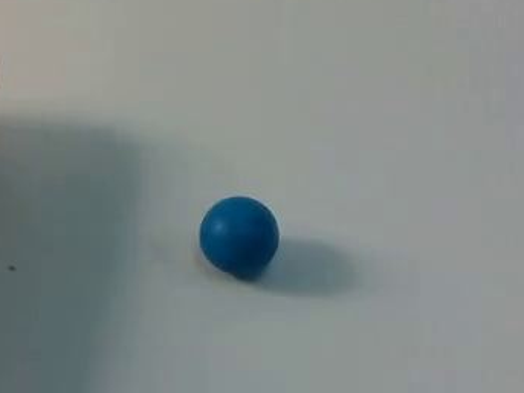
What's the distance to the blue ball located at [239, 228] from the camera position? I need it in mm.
501

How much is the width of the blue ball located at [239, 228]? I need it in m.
0.043

